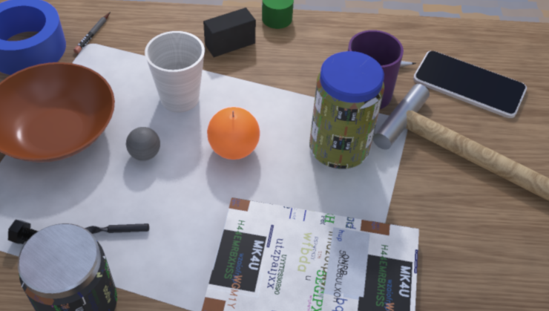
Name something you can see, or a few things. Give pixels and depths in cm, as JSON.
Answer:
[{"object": "ball", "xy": [142, 143], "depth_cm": 80.6}, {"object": "bowl", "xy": [47, 112], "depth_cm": 87.7}, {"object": "cylinder", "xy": [277, 9], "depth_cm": 97.4}, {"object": "jar", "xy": [346, 109], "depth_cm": 74.7}]

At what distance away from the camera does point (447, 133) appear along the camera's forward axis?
85.0cm

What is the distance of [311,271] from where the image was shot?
0.728m

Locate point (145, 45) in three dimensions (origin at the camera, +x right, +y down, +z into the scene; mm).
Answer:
(-191, -162, 970)

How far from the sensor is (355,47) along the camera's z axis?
0.894 metres

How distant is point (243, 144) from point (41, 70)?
0.301m

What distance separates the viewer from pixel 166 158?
0.841m

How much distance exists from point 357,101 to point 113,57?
1.301 feet

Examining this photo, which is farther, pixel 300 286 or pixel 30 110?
pixel 30 110

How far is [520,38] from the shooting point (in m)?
1.009

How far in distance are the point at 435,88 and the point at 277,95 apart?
0.221m

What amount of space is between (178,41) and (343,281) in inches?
15.03

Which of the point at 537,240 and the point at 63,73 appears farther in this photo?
the point at 63,73

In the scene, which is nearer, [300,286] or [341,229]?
[300,286]

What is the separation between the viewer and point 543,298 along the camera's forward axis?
2.421 ft

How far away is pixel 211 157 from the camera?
844 millimetres

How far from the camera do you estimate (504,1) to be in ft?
7.395

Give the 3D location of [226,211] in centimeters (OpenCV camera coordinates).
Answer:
(-5.8, 6.8, 79.3)
